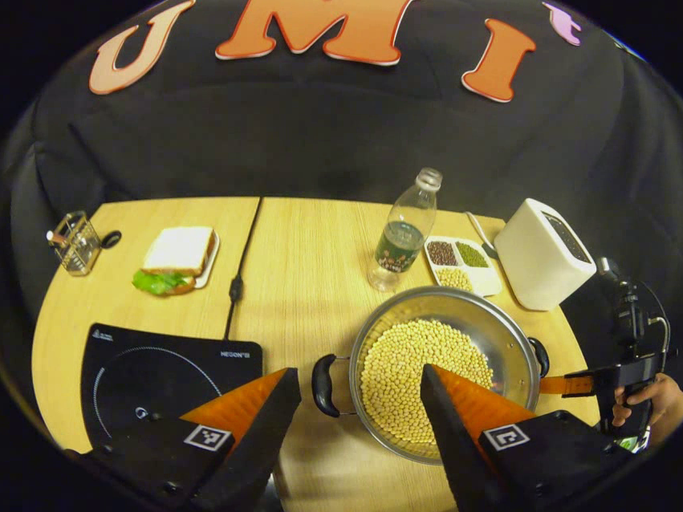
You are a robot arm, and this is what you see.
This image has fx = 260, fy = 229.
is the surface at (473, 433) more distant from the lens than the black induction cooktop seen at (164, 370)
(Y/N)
N

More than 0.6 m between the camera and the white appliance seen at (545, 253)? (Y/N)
N

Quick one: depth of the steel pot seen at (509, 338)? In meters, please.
I'd estimate 0.285 m.

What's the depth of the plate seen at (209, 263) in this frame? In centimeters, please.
I'd estimate 38.1 cm.

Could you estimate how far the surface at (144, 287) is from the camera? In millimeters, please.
Close to 308 mm.

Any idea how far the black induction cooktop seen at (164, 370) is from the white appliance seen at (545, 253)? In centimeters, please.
About 58.2 cm, straight-line.

